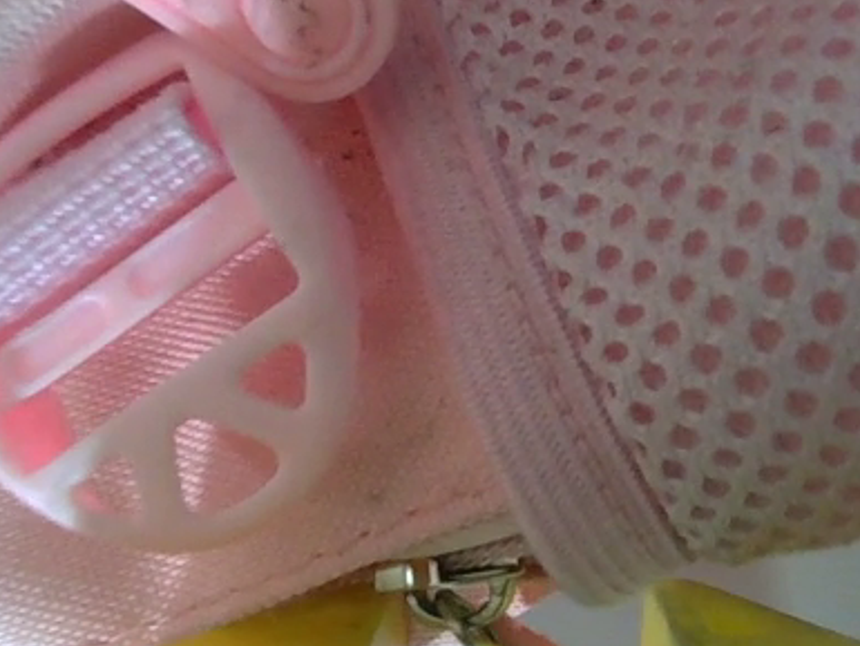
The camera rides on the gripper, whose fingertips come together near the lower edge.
Say the move that gets the fingers lined up with the pink bag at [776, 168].
=> Right: 2.3 centimeters, then up: 4.8 centimeters.
In the direction the gripper is pointing, how far off is the pink bag?
=> 0.9 centimeters.
Please say distance from gripper finger tip until the zipper slider at [454, 600].
=> 0.9 centimeters.
